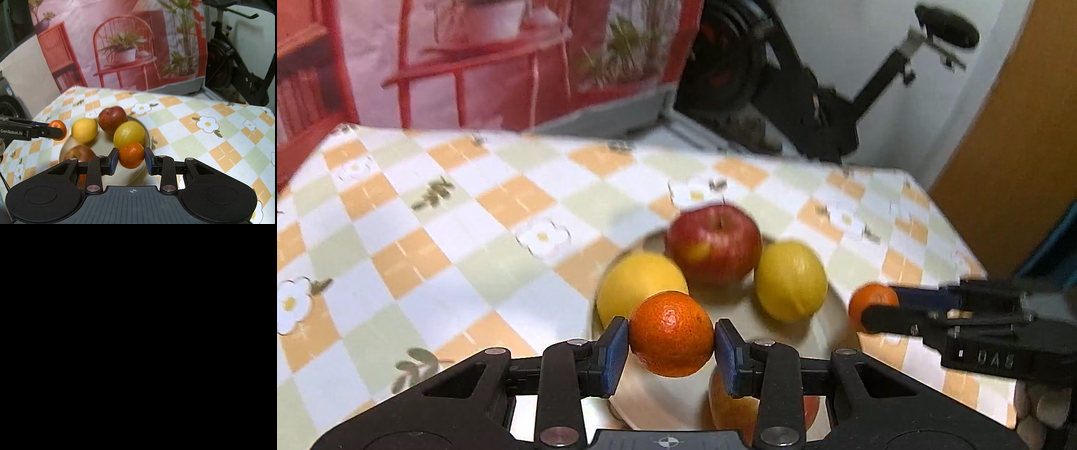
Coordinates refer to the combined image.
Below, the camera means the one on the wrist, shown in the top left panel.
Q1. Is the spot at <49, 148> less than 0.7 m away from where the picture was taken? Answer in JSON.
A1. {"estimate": true}

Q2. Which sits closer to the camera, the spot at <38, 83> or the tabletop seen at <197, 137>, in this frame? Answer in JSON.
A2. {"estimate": "tabletop seen at <197, 137>"}

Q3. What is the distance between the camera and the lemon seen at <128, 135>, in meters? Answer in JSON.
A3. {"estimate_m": 0.210}

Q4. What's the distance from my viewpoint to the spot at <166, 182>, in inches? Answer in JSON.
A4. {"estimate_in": 2.5}

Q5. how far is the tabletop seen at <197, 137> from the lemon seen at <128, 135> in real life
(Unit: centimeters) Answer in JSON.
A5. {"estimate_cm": 14.2}

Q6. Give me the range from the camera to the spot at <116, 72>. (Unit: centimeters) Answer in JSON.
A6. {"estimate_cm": 84.2}

